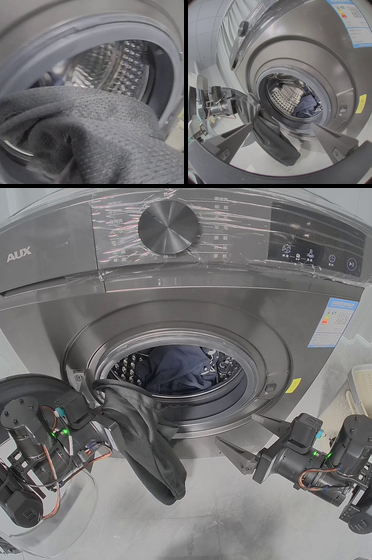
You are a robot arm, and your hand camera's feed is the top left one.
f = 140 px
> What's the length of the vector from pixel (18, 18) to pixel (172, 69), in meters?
roughly 0.207 meters
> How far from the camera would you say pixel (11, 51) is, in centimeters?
roughly 8.2 centimeters
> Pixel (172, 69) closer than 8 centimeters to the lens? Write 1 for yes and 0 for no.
0
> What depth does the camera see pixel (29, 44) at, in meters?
roughly 0.084 meters
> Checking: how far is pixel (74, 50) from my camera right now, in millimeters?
roughly 100 millimeters
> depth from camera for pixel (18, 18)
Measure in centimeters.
roughly 7.5 centimeters
